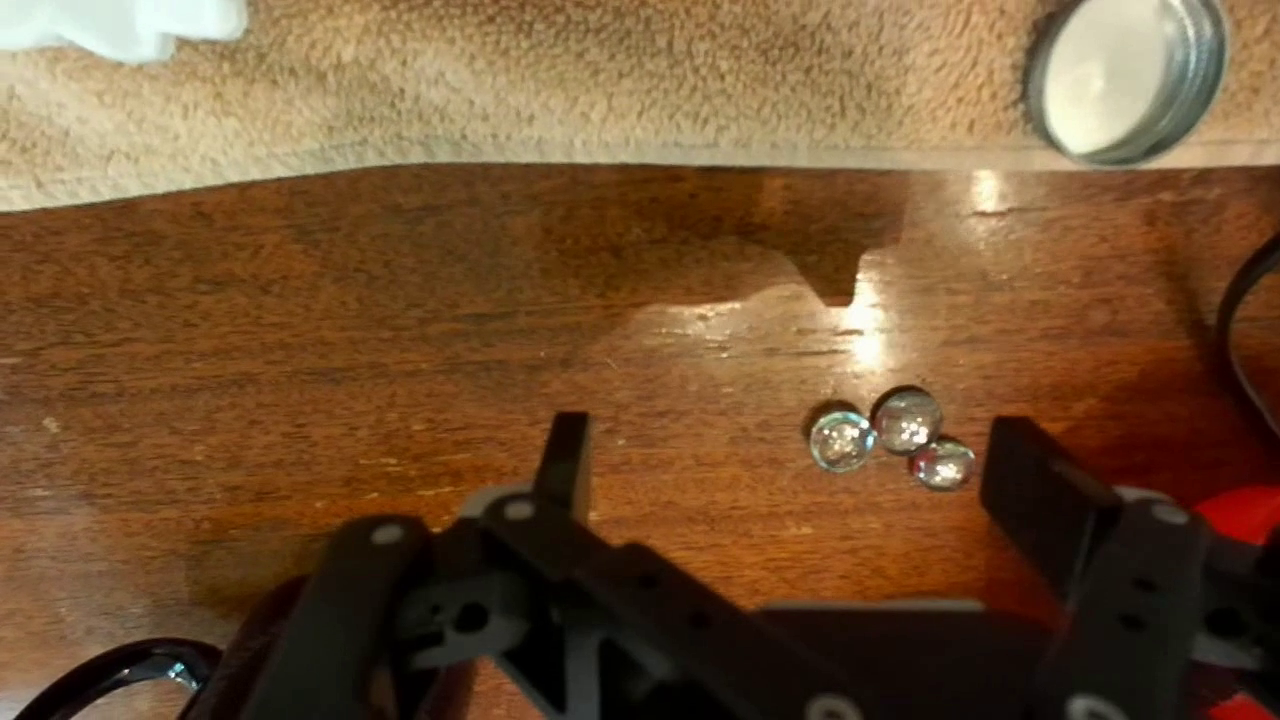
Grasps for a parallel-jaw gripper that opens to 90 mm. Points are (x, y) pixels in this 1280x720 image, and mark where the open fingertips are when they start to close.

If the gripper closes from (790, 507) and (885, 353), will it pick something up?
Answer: Yes

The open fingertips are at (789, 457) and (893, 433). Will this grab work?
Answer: No

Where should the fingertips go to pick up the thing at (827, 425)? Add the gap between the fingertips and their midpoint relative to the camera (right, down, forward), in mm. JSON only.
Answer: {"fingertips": [[804, 510], [881, 354]], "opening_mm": 57, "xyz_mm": [60, 22, 224]}

